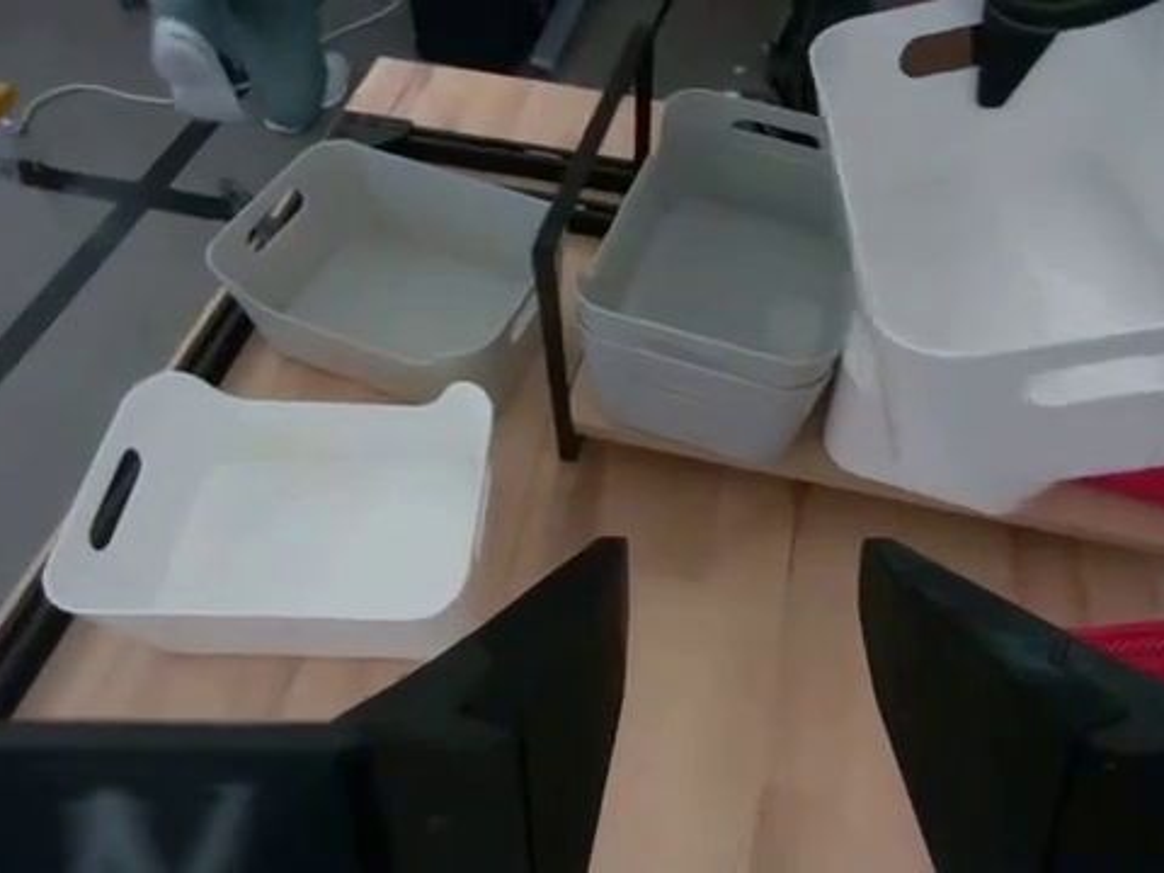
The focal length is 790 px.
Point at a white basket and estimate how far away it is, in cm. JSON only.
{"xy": [272, 532], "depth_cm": 45.6}
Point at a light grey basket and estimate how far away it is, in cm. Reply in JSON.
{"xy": [369, 258], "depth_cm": 58.4}
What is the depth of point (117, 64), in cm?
207.4
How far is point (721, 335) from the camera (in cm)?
50.2
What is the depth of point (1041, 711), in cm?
6.4
